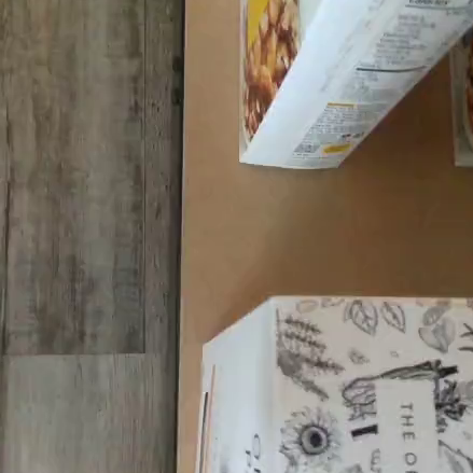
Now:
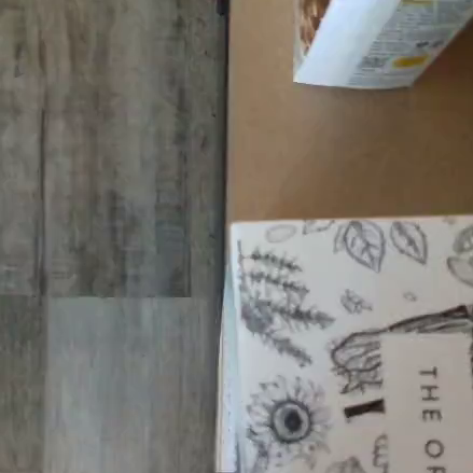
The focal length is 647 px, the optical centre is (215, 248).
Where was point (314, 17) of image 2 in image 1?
[257, 112]
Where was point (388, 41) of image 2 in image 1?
[318, 133]
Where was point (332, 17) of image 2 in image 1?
[273, 113]
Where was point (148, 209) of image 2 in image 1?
[106, 273]
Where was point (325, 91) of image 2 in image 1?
[267, 170]
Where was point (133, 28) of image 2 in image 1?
[93, 111]
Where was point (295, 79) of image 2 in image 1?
[241, 159]
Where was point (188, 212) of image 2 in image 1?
[142, 276]
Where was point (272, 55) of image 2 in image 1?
[220, 139]
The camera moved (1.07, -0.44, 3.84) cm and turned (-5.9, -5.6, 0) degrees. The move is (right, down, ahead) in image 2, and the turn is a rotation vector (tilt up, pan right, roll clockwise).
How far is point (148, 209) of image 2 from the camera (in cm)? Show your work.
Same point in image 1: (106, 273)
Lens distortion: small
With the camera's turn undone = (106, 273) rotated by (5.9, 5.6, 0) degrees = (170, 206)
Shift in x = 170 - 148 = 22 px
Pixels from centre = 170 - 215 = -45 px
Depth = (focal length * move right - pixels from centre * move ahead) / shift = (647 * 1.07 - (-45) * 3.84) / 22 = (692.29 - (-172.8)) / 22 = 865.09 / 22 = 39.3 cm
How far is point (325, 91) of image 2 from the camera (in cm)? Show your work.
Same point in image 1: (267, 170)
Lens distortion: small
With the camera's turn undone = (267, 170) rotated by (5.9, 5.6, 0) degrees = (333, 100)
Shift in y = 100 - 91 = 9 px, too small to triangulate
Estimated depth ≈ 32.0 cm
